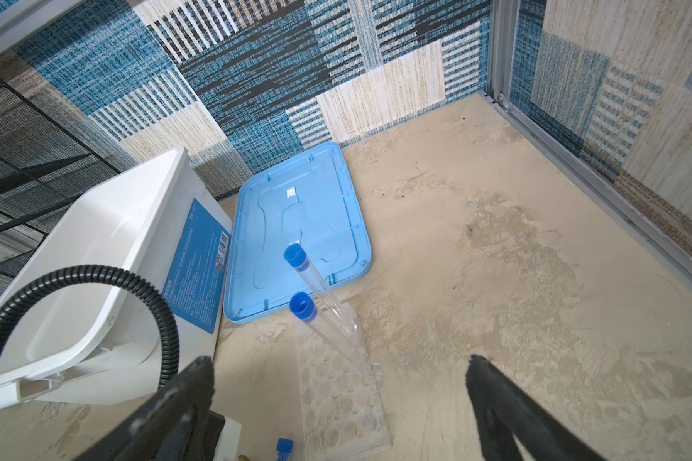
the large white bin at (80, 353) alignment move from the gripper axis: Left by 22 cm, then down by 10 cm.
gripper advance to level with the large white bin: 9 cm.
